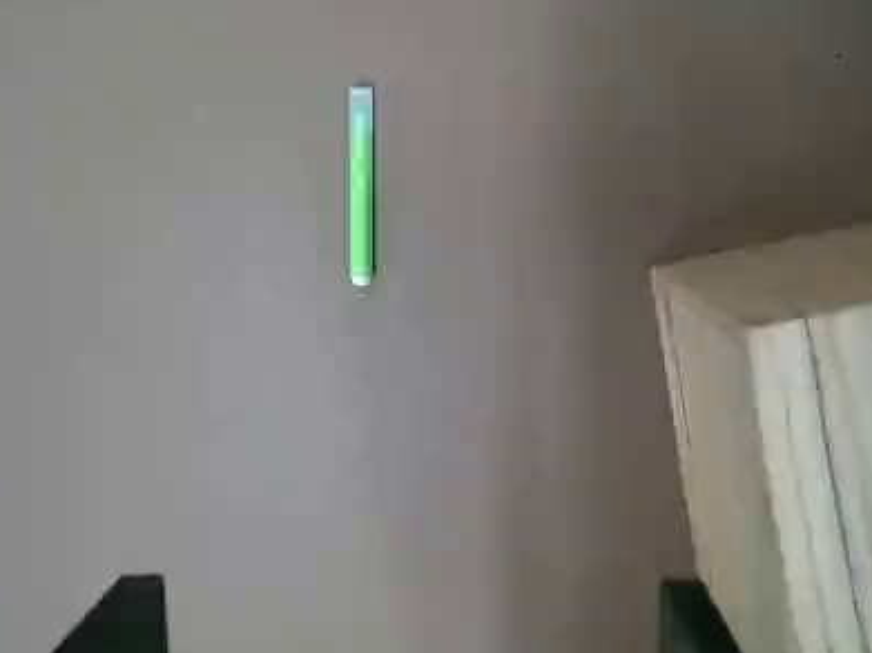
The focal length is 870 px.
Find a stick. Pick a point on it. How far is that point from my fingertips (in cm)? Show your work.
Where the fingertips would meet: pixel (417, 593), depth ≈ 15.6 cm
Stick: pixel (364, 188), depth ≈ 58.9 cm
Ahead = object depth − fingertip depth = 58.9 − 15.6 = 43.3 cm
Right of the fingertips ≈ -5.9 cm
Down from the fingertips ≈ -13.6 cm
Total distance = √(ahead² + right² + down²) = √(43.3² + (-5.9)² + (-13.6)²) = 45.8 cm
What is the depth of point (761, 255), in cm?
56.3
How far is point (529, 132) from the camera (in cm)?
58.4
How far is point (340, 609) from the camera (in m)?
0.646
